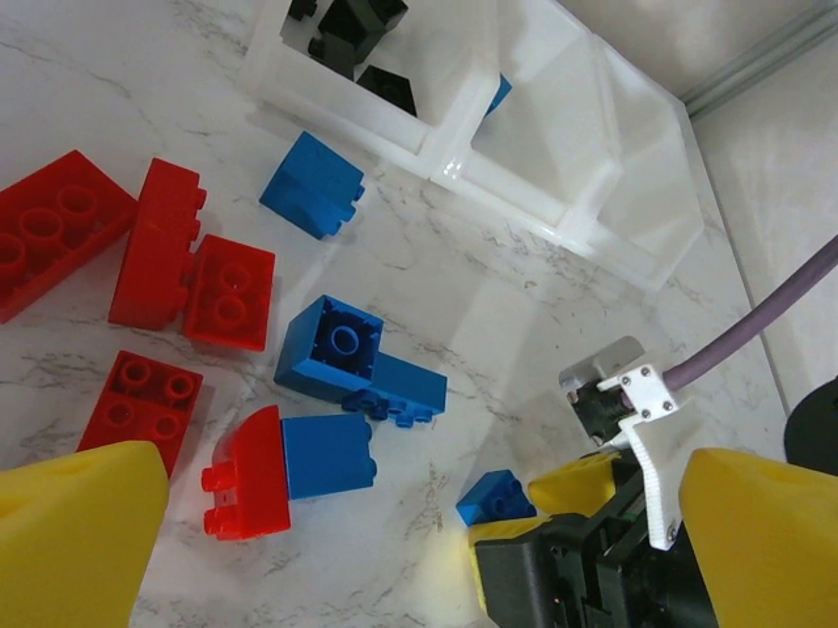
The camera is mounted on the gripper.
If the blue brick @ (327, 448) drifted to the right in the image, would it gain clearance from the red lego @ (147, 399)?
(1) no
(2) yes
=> (2)
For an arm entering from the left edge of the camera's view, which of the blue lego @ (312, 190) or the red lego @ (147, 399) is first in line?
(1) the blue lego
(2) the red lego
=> (2)
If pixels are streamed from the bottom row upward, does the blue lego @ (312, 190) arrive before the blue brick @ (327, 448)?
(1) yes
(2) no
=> (2)
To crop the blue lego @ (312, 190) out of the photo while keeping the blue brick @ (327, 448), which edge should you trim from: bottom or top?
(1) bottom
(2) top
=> (2)
